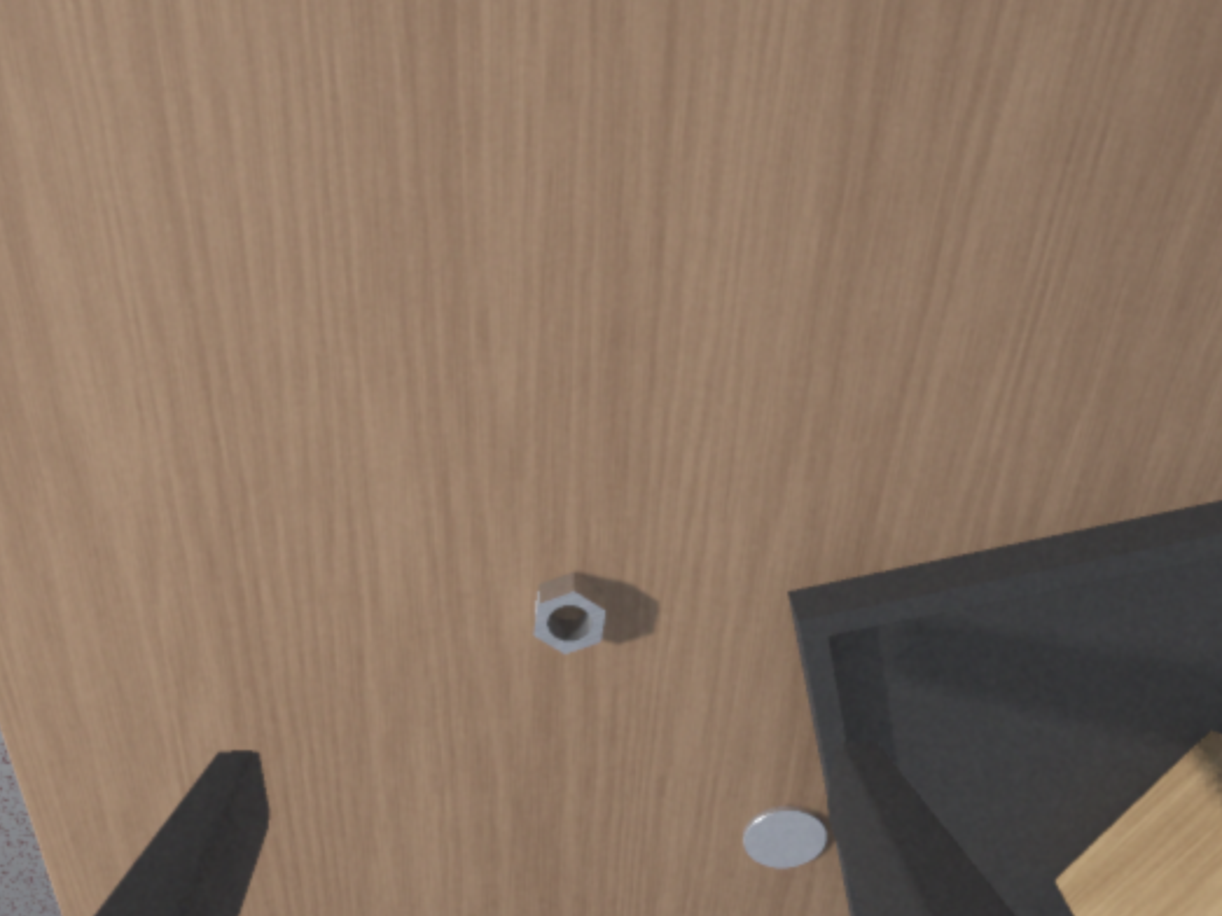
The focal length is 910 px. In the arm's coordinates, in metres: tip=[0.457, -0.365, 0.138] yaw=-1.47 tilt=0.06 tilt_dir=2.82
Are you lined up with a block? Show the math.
Block: at (1197, 886)
Going straight down, the gripper lands at: (554, 517)
Gap right in the image ~ 0.156 m
Gap up in the image ~ -0.085 m
Image right, in the arm's axes = (cos(yaw), sin(yaw)) = (cos(-1.47), sin(-1.47)) = (0.101, -0.995)
Image up, in the arm's axes = (-sin(yaw), cos(yaw)) = (0.995, 0.101)
Move = gap right * image right + gap up * image up = 0.156 * (0.101, -0.995) + (-0.085) * (0.995, 0.101) = (-0.069, -0.164) m
Goal = tip + move = (0.457, -0.365) + (-0.069, -0.164) = (0.388, -0.529) m
Length of the move = sqrt((-0.069)**2 + (-0.164)**2) = 0.178 m
Lined up (within 0.02 m)? 0.178 >= 0.02, so no
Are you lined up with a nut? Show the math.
Nut: at (568, 629)
Going straight down, the gripper lands at: (554, 517)
Gap right in the image ~ 0.003 m
Gap up in the image ~ -0.029 m
Image right, in the arm's axes = (cos(yaw), sin(yaw)) = (cos(-1.47), sin(-1.47)) = (0.101, -0.995)
Image up, in the arm's axes = (-sin(yaw), cos(yaw)) = (0.995, 0.101)
Move = gap right * image right + gap up * image up = 0.003 * (0.101, -0.995) + (-0.029) * (0.995, 0.101) = (-0.029, -0.006) m
Goal = tip + move = (0.457, -0.365) + (-0.029, -0.006) = (0.428, -0.371) m
Length of the move = sqrt((-0.029)**2 + (-0.006)**2) = 0.030 m
Lined up (within 0.02 m)? 0.030 >= 0.02, so no
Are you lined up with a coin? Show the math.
Coin: at (783, 837)
Going straight down, the gripper lands at: (554, 517)
Gap right in the image ~ 0.064 m
Gap up in the image ~ -0.103 m
Image right, in the arm's axes = (cos(yaw), sin(yaw)) = (cos(-1.47), sin(-1.47)) = (0.101, -0.995)
Image up, in the arm's axes = (-sin(yaw), cos(yaw)) = (0.995, 0.101)
Move = gap right * image right + gap up * image up = 0.064 * (0.101, -0.995) + (-0.103) * (0.995, 0.101) = (-0.096, -0.074) m
Goal = tip + move = (0.457, -0.365) + (-0.096, -0.074) = (0.361, -0.439) m
Length of the move = sqrt((-0.096)**2 + (-0.074)**2) = 0.121 m
Lined up (within 0.02 m)? 0.121 >= 0.02, so no
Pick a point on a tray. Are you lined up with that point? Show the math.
Tray: at (1057, 685)
Going straight down, the gripper lands at: (554, 517)
Gap right in the image ~ 0.126 m
Gap up in the image ~ -0.047 m
Image right, in the arm's axes = (cos(yaw), sin(yaw)) = (cos(-1.47), sin(-1.47)) = (0.101, -0.995)
Image up, in the arm's axes = (-sin(yaw), cos(yaw)) = (0.995, 0.101)
Move = gap right * image right + gap up * image up = 0.126 * (0.101, -0.995) + (-0.047) * (0.995, 0.101) = (-0.034, -0.130) m
Goal = tip + move = (0.457, -0.365) + (-0.034, -0.130) = (0.423, -0.495) m
Length of the move = sqrt((-0.034)**2 + (-0.130)**2) = 0.134 m
Lined up (within 0.02 m)? 0.134 >= 0.02, so no
